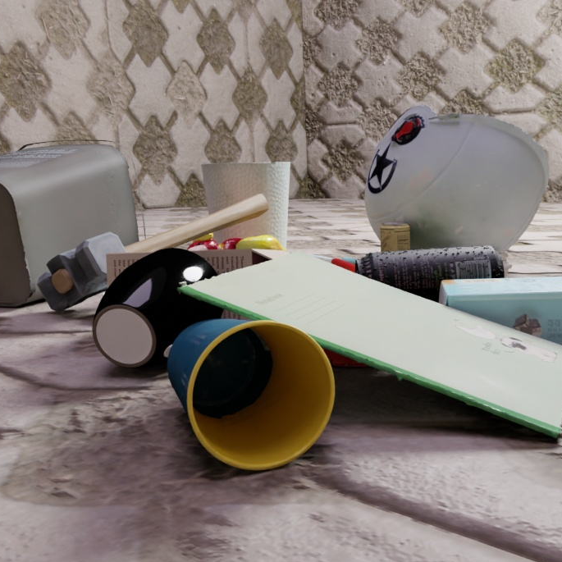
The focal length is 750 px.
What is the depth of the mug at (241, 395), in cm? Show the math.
Edge pixels: (169, 380), (334, 380)
Real span ≈ 9.6 cm
Span in pixels = 334 − 169 = 165 px
Distance from the camera = focal length × real span ÷ span in pixels = 750 × 9.6 ÷ 165 = 43.6 cm
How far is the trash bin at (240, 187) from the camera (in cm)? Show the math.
Edge pixels: (205, 202), (288, 202)
Real span ≈ 12.7 cm
Span in pixels = 288 − 205 = 83 px
Distance from the camera = focal length × real span ÷ span in pixels = 750 × 12.7 ÷ 83 = 114.8 cm
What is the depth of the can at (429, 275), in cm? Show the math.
Edge pixels: (356, 271), (504, 263)
Real span ≈ 14.1 cm
Span in pixels = √((504 − 356)² + (271 − 263)²) = 148 px
Distance from the camera = focal length × real span ÷ span in pixels = 750 × 14.1 ÷ 148 = 71.5 cm
